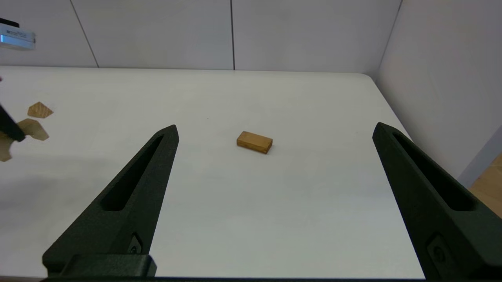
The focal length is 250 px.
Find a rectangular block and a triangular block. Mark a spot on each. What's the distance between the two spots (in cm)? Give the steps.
Rectangular block: pixel (254, 142), depth ≈ 44.5 cm
Triangular block: pixel (39, 110), depth ≈ 53.9 cm
Offset in the image plane ≈ 46.7 cm
Depth offset = 53.9 − 44.5 = 9.4 cm
Straight-line distance = √(offset in the image plane² + depth offset²) = √(46.7² + 9.4²) = 47.6 cm
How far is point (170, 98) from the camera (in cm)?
60.0
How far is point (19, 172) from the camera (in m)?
0.42
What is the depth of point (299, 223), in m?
0.34
